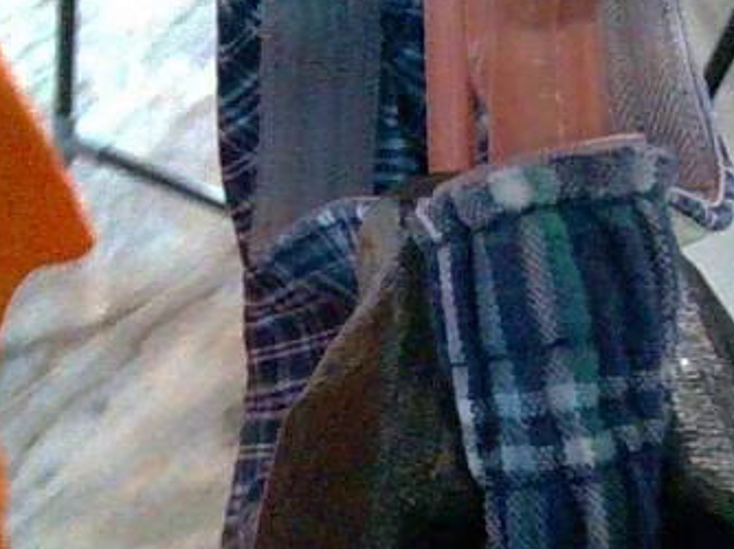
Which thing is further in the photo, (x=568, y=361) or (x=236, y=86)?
(x=236, y=86)

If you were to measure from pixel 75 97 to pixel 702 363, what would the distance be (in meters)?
1.00

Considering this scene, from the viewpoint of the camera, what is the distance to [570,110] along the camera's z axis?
0.236 feet

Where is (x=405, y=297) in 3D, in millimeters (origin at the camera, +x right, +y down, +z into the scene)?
(3, 2, 66)

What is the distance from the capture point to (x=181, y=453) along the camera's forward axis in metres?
0.84

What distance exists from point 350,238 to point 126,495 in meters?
0.74

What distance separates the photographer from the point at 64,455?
83.5 centimetres

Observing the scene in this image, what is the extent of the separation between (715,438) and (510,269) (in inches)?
0.72

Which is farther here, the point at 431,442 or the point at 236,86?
the point at 236,86

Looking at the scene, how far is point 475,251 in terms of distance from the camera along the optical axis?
0.06 metres

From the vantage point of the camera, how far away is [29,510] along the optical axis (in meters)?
0.81

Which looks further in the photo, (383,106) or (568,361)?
(383,106)

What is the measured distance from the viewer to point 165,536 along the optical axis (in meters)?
0.81

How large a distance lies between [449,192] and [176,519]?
80.1cm

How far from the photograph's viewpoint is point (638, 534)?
59 millimetres

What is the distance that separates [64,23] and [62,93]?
0.08m

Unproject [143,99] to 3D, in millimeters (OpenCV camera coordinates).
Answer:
(-245, -195, 989)

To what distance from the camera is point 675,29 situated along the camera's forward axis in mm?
114

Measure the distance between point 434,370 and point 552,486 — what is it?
1.1 centimetres

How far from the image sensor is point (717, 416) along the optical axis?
0.06 m

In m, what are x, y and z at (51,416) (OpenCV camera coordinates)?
(-0.287, 0.128, 0.852)
